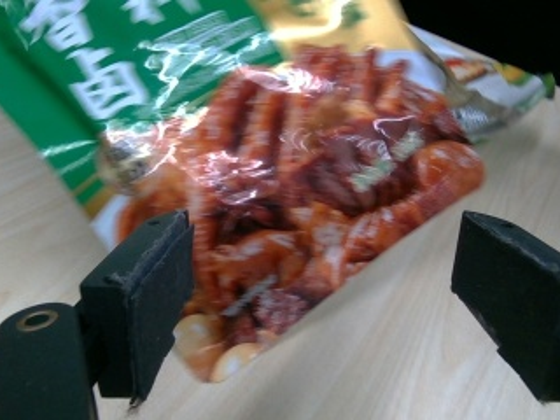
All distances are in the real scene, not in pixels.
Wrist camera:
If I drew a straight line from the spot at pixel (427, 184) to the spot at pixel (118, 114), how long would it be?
4.9 inches

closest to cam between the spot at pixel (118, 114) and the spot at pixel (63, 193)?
the spot at pixel (118, 114)

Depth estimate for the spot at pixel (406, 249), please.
8.1 inches

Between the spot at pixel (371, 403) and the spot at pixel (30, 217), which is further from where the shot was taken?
the spot at pixel (30, 217)

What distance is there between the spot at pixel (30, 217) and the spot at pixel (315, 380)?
6.2 inches

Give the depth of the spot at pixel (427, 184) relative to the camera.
6.3 inches

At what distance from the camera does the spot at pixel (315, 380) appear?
6.1 inches

